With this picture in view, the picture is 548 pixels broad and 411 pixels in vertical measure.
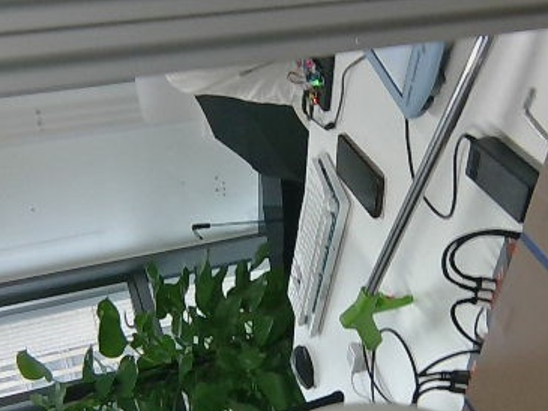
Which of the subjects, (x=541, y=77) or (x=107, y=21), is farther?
(x=541, y=77)

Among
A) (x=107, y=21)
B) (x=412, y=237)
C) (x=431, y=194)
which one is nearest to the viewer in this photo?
(x=107, y=21)

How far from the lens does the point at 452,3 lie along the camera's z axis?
16.39 inches

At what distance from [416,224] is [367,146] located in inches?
6.96

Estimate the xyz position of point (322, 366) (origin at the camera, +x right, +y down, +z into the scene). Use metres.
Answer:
(0.104, 0.351, 1.494)

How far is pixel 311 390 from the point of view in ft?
5.250

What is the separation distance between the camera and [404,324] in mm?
1053

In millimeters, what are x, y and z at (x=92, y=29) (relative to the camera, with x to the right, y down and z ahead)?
(-89, -86, 358)

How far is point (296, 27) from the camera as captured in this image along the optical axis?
0.393 metres

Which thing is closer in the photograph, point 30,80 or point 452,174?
point 30,80

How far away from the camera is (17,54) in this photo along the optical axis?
354 millimetres

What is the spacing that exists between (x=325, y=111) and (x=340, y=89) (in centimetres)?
7.0

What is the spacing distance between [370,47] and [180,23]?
0.113 meters

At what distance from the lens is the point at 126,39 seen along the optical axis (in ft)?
1.203

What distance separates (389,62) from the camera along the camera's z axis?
0.905m

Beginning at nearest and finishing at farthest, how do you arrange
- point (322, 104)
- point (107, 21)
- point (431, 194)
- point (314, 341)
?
point (107, 21), point (431, 194), point (322, 104), point (314, 341)

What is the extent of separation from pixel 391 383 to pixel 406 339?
0.123 metres

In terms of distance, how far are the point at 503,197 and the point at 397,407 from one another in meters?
0.621

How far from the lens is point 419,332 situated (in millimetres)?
1014

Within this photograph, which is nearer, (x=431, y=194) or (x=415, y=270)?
(x=431, y=194)

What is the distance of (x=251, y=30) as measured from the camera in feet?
1.265

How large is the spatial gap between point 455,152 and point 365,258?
37.8 cm

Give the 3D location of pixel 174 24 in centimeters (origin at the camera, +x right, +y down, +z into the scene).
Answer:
(-5.0, -9.2, 37.0)
